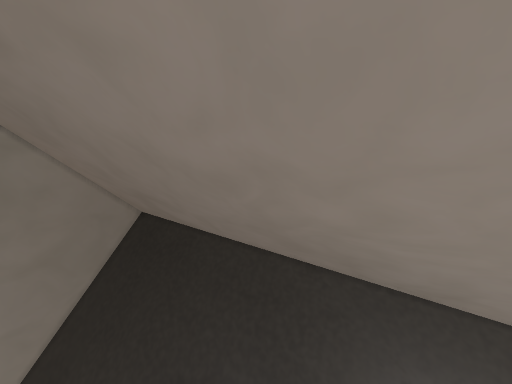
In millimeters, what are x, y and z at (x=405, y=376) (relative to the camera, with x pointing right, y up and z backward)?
(881, -1087, -1087)

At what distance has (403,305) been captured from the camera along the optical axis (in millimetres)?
1258

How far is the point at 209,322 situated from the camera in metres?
1.481

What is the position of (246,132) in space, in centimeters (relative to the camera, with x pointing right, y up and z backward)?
(-2.6, 16.3, -50.5)

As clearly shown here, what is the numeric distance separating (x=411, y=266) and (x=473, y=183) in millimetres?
663

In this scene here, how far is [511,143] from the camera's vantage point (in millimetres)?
310

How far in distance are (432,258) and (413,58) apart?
81.7cm

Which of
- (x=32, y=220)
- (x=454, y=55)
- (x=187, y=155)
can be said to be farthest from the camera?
(x=32, y=220)

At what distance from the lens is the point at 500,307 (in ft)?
3.018

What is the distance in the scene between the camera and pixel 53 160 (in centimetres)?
152.8

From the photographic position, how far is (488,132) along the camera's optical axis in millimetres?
308

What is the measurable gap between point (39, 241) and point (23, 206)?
0.320 meters

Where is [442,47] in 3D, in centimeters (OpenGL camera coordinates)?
(24.8, 19.2, -24.5)

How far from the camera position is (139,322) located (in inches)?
63.36

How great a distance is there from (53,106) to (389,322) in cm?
217.2

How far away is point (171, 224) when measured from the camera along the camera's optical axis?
2105 mm

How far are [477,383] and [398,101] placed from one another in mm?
1699

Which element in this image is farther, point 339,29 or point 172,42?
point 172,42

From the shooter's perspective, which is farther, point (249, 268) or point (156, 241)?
point (156, 241)

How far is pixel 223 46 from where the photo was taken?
13.34 inches

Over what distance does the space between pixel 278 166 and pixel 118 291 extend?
2.160 m

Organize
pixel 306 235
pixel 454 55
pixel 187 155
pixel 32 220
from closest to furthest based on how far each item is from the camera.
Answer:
pixel 454 55, pixel 187 155, pixel 306 235, pixel 32 220
